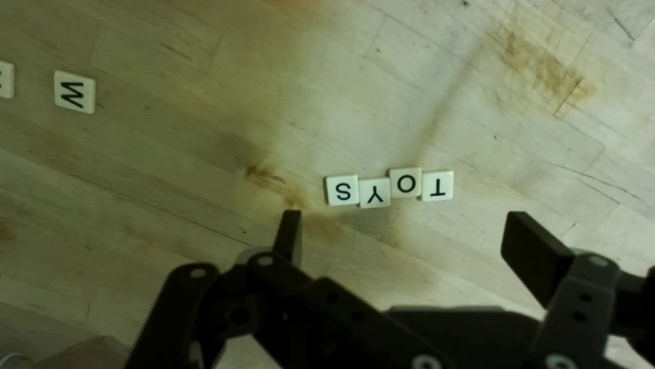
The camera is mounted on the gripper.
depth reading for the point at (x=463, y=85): 0.202 m
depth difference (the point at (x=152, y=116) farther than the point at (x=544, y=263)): 0.078 m
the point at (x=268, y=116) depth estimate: 0.209 m
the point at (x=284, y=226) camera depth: 0.140 m
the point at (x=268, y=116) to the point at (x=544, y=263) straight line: 0.149 m
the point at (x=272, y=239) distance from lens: 0.242 m
